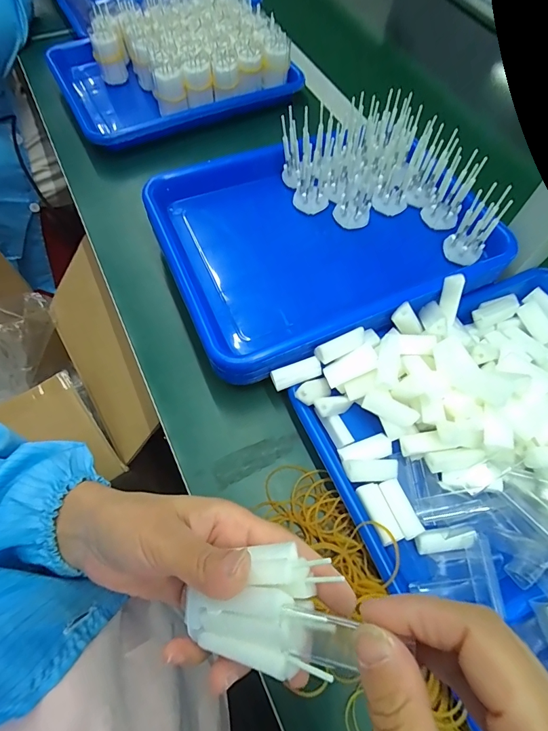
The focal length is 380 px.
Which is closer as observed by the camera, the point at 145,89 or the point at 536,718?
the point at 536,718

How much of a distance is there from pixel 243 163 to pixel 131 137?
18.8cm

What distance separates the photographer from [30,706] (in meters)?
0.188

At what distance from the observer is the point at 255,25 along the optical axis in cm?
55.6

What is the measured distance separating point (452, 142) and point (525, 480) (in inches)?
13.19

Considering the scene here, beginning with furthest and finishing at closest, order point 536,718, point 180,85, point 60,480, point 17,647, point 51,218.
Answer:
point 51,218 → point 180,85 → point 60,480 → point 17,647 → point 536,718

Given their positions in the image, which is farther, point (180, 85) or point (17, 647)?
point (180, 85)

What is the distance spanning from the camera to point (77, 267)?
61.3cm

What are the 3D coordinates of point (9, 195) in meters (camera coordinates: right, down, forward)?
(-0.575, -0.369, 0.828)

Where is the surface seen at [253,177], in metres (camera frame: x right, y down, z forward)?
(-0.023, -0.220, 0.446)

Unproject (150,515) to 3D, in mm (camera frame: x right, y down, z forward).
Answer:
(-68, 82, 208)

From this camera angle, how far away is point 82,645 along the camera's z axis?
22.5 cm

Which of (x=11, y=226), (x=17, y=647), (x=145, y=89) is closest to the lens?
(x=17, y=647)

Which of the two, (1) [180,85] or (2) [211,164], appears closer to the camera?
(2) [211,164]

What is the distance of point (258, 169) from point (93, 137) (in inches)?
9.45

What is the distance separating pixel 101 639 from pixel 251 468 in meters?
0.159

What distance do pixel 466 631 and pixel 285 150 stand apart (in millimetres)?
448

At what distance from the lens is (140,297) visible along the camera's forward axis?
1.410 feet

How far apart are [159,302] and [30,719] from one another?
1.141ft

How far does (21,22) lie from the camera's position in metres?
0.622

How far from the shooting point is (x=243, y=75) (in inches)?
21.15

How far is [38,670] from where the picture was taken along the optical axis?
0.647 ft

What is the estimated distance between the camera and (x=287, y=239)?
423mm
